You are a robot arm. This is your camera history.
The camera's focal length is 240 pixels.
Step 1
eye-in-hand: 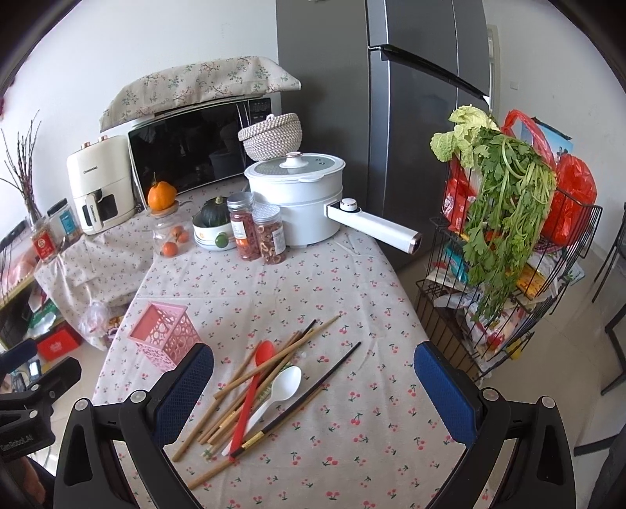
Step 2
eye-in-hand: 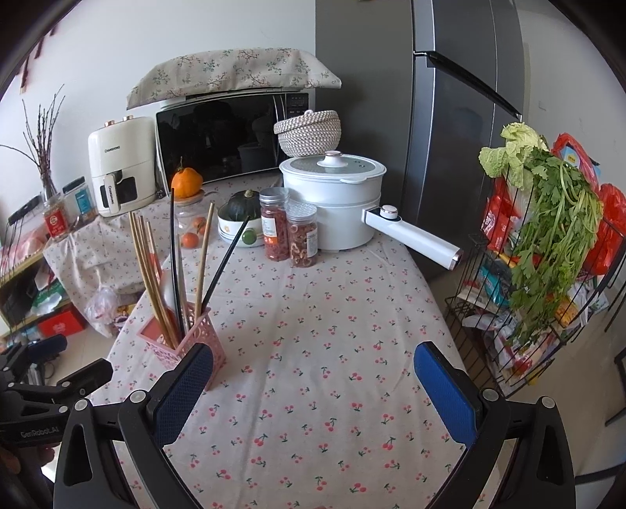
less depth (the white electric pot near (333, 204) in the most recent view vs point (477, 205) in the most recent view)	white electric pot near (333, 204) in the most recent view
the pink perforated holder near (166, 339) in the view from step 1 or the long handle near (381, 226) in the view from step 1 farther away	long handle
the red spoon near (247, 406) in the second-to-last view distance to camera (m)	0.272
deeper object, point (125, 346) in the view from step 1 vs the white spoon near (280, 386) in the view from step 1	point (125, 346) in the view from step 1
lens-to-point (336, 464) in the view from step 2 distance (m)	0.208
